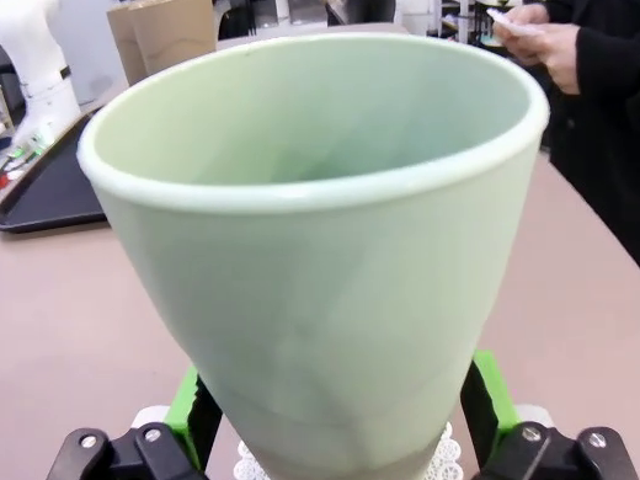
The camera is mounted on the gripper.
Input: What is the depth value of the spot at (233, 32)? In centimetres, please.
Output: Approximately 376.0 cm.
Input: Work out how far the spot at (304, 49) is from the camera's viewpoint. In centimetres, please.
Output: Approximately 10.4 cm.
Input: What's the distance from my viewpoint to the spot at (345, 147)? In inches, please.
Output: Somewhere near 4.6 in.
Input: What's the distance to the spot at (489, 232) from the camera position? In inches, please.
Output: Somewhere near 2.4 in.
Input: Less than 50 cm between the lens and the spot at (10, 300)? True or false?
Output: true
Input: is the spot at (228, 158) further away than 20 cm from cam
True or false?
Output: false
